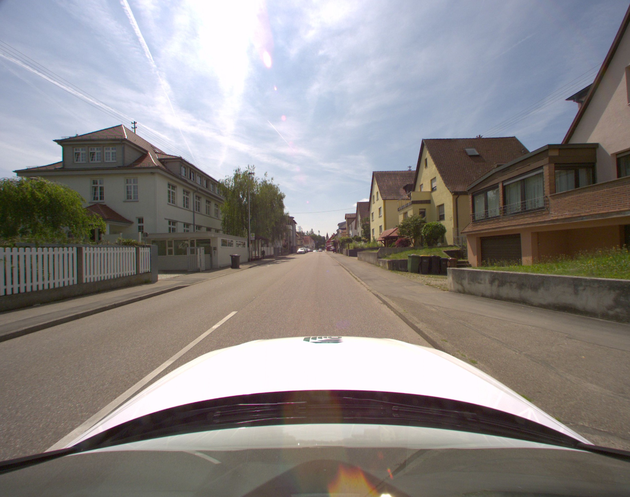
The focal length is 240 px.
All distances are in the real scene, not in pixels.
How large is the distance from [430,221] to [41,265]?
846 inches

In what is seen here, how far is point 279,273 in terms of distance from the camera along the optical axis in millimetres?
13910

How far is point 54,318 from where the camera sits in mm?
5386

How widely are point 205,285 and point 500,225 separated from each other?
14112 mm

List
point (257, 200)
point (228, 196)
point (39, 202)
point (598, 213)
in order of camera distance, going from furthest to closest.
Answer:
point (257, 200), point (228, 196), point (39, 202), point (598, 213)

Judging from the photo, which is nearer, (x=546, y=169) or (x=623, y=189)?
(x=623, y=189)

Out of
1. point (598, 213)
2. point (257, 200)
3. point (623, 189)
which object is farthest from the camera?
point (257, 200)

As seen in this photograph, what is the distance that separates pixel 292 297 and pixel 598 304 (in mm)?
6461

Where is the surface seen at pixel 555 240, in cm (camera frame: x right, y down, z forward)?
(1034, -31, 1034)

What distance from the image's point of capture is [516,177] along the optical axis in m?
10.7

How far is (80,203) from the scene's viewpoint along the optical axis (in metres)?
8.82

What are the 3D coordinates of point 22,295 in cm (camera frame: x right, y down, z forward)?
(-795, 129, 631)

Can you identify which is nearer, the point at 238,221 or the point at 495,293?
the point at 495,293

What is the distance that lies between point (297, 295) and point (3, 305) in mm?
7406

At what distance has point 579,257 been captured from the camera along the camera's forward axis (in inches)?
221

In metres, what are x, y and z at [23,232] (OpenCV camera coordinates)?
(-9.98, -0.50, 7.96)

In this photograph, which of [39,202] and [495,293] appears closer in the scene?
[495,293]

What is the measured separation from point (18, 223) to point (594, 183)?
61.8 ft

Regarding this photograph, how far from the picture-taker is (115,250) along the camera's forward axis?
30.6 ft

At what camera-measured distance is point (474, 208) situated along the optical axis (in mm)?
13615

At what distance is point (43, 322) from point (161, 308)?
6.99ft

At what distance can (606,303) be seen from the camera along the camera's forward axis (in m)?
4.00

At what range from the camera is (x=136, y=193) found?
72.7 feet
